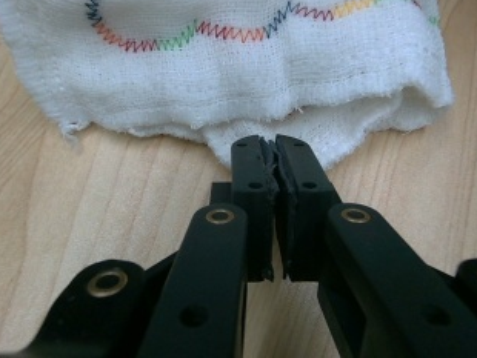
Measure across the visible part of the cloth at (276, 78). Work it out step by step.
Physical span ≈ 13.7 cm
Edge pixels: (20, 78), (448, 78)
Span in pixels = 448 − 20 = 428 px
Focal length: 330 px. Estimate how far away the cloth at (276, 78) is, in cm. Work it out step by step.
Distance from the camera = focal length × physical span / span in pixels = 330 × 13.7 / 428 = 10.6 cm
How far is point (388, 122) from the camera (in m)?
0.114
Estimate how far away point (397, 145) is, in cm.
11.7
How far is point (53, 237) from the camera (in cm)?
10.7
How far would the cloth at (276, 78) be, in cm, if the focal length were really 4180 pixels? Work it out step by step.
Distance from the camera = focal length × physical span / span in pixels = 4180 × 13.7 / 428 = 133.8 cm
